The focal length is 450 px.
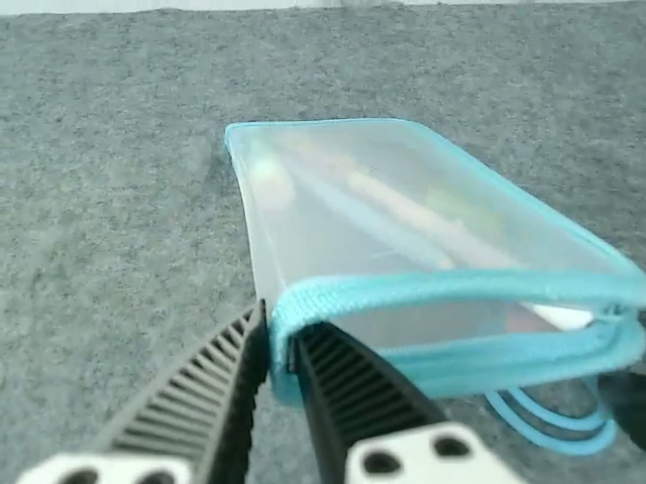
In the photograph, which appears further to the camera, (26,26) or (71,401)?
(26,26)

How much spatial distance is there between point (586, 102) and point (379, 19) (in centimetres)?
16.1

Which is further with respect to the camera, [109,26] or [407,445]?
[109,26]

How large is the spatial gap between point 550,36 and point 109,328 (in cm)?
37.2

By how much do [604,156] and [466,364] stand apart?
0.217 m

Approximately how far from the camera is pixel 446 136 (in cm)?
29.4

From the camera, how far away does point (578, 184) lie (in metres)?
0.276

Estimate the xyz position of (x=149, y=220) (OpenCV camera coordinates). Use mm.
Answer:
(-95, -14, 253)

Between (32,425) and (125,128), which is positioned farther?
(125,128)

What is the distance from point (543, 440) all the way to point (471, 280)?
10.9cm

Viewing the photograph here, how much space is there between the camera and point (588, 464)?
19.2 cm

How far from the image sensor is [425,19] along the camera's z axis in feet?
1.158

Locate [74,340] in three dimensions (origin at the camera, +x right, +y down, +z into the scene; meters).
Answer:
(-0.118, 0.045, 0.219)

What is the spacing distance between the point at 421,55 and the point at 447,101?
0.049 meters

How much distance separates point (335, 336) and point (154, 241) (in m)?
0.163

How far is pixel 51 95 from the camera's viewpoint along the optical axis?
0.300 metres

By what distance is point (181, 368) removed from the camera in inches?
4.00

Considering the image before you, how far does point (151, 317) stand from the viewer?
22.5 cm

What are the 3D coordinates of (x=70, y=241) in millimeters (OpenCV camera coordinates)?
(-135, -3, 246)

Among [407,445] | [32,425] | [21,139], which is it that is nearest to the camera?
[407,445]

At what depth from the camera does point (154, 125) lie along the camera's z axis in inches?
11.35

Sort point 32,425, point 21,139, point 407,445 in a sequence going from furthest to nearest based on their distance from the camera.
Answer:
point 21,139 → point 32,425 → point 407,445

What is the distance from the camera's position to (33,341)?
21.9 cm
